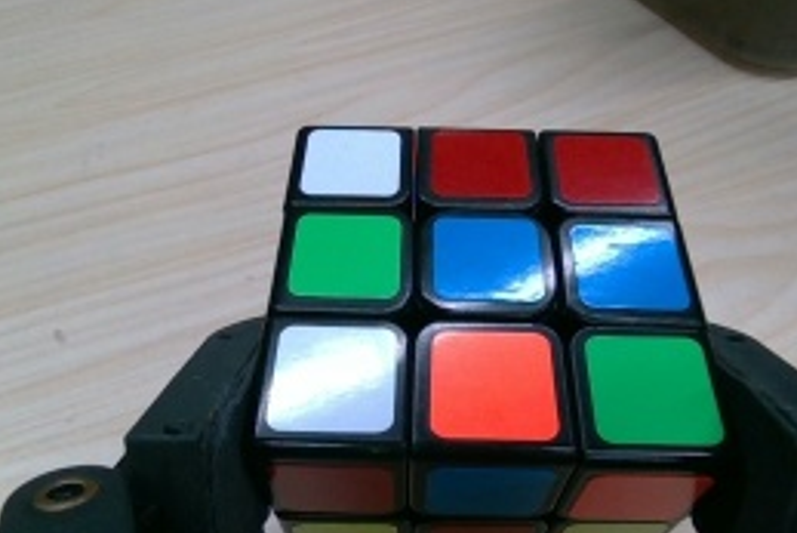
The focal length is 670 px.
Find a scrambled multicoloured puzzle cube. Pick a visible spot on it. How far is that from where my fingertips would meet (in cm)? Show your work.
Where the fingertips would meet: pixel (475, 377), depth ≈ 11.4 cm
Scrambled multicoloured puzzle cube: pixel (484, 294), depth ≈ 8.2 cm
Forward = object depth − fingertip depth = 8.2 − 11.4 = -3.2 cm
Right of the fingertips ≈ -0.1 cm
Down from the fingertips ≈ -1.2 cm
Distance = √(forward² + right² + down²) = √((-3.2)² + (-0.1)² + (-1.2)²) = 3.4 cm
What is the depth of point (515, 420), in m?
0.073
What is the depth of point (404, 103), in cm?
25.5
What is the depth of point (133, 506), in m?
0.065
